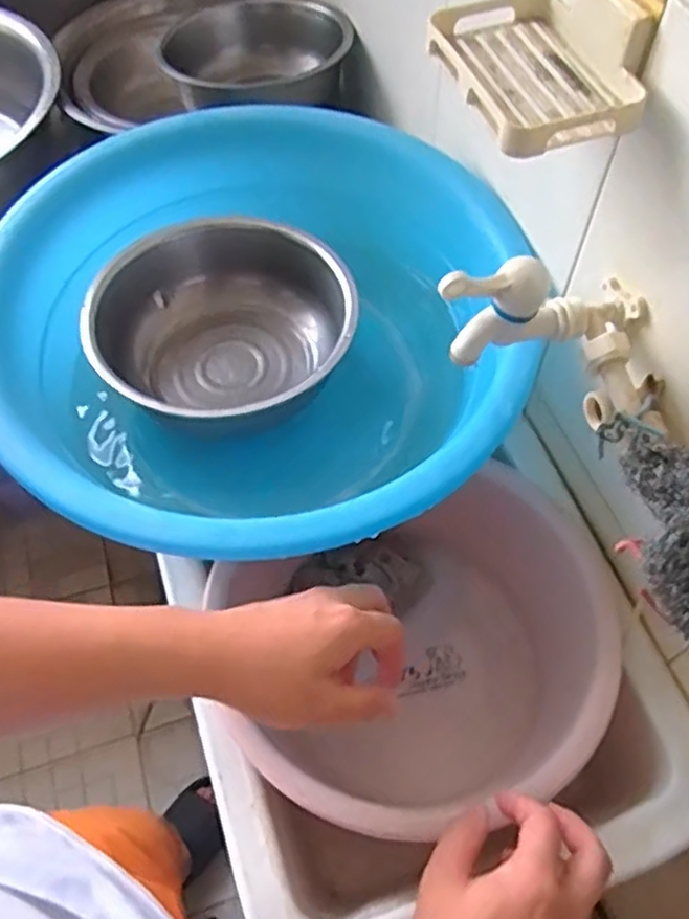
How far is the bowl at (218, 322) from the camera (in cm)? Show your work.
Opposite edges: (78, 320), (358, 320)
True size ≈ 23.9 cm
Size in the image = 358 − 78 = 280 px
Focal length ≈ 730 px
Distance = focal length × true size ÷ size in the image = 730 × 23.9 ÷ 280 = 62.3 cm
